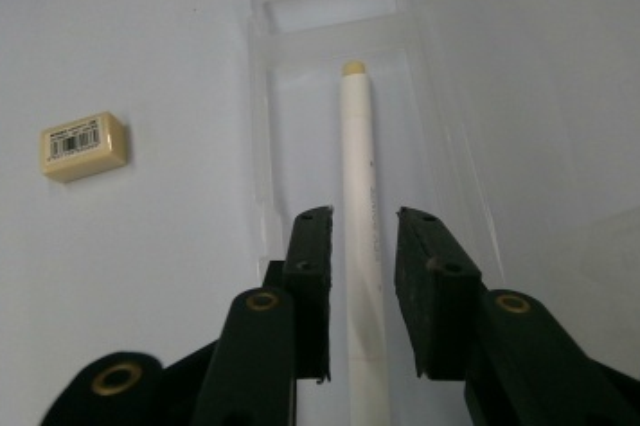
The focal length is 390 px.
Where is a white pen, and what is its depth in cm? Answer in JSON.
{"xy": [362, 202], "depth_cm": 15.5}
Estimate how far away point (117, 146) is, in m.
0.173
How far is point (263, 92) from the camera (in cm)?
18.1
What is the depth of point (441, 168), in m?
0.159
